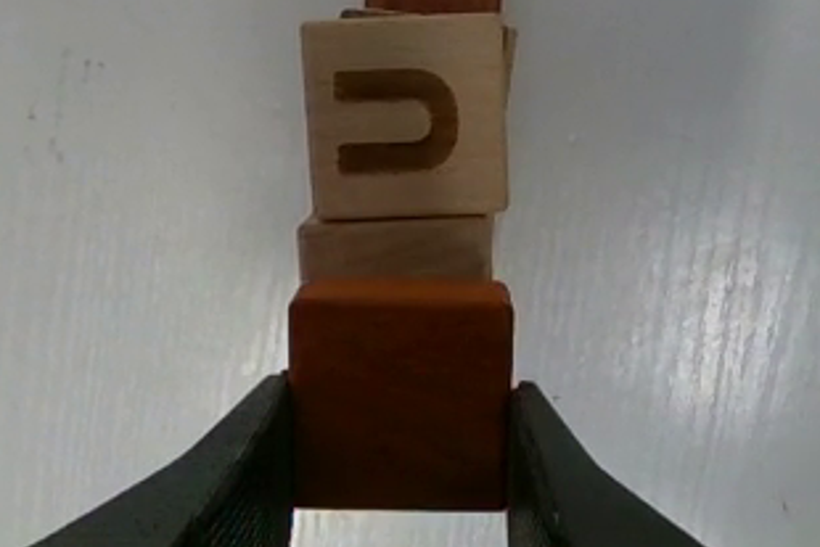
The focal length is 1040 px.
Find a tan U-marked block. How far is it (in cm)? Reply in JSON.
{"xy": [403, 114], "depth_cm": 15.3}
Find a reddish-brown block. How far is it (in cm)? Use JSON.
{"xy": [400, 397], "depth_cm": 14.1}
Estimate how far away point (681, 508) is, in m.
0.260
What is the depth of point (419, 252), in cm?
15.8
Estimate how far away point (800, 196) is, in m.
0.245
